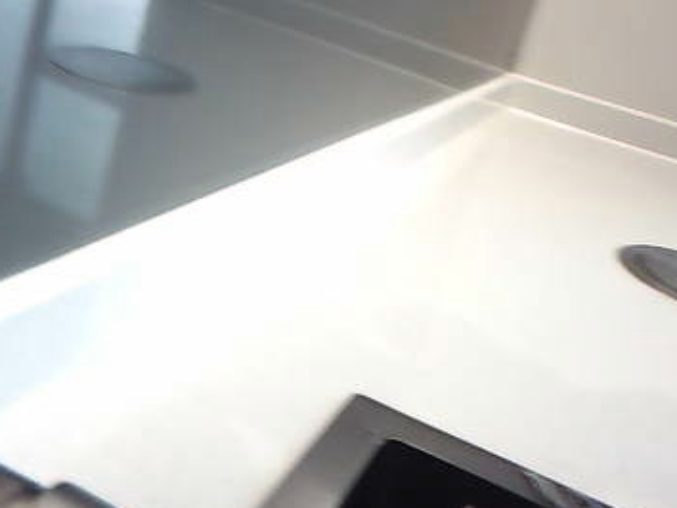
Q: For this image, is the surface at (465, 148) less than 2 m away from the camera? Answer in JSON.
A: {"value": true}
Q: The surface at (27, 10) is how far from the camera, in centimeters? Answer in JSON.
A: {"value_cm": 30.2}
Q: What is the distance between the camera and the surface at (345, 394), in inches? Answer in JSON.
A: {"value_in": 17.1}
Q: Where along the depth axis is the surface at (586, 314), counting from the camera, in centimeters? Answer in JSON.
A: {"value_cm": 62.2}
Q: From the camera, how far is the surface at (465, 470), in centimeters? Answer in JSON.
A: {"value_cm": 38.7}
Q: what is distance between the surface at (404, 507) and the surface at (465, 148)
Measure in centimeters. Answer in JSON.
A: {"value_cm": 67.2}
